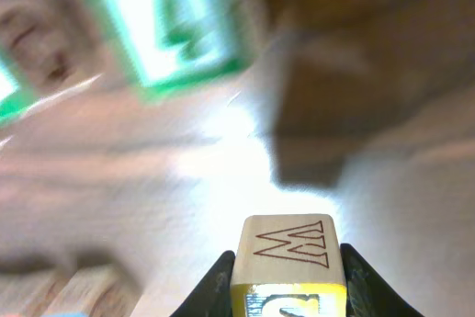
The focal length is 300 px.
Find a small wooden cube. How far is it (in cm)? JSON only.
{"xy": [288, 285], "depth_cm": 7.6}
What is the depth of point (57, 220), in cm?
16.0
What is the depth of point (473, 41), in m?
0.092
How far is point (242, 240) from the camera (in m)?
0.091
